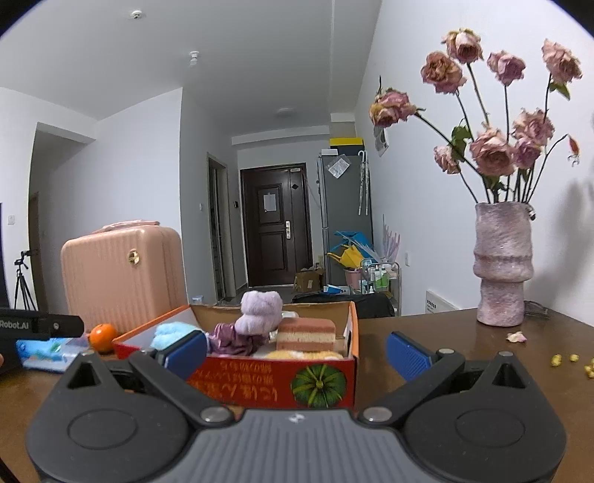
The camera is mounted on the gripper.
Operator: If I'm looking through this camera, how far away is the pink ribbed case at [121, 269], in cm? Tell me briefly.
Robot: Close to 47.4 cm.
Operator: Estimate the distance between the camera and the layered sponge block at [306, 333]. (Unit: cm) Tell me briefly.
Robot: About 32.0 cm.
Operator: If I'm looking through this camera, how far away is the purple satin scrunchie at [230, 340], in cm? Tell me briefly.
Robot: Estimated at 35.4 cm.
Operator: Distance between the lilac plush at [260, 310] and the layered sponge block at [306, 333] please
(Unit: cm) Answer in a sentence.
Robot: It comes to 6.1 cm.
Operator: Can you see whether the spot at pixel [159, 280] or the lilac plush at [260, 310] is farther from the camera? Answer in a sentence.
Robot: That's the spot at pixel [159, 280].
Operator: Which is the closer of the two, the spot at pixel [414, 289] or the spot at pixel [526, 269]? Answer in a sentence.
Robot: Pretty sure it's the spot at pixel [526, 269].
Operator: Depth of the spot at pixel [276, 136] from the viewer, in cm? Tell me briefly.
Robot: Close to 425.7 cm.
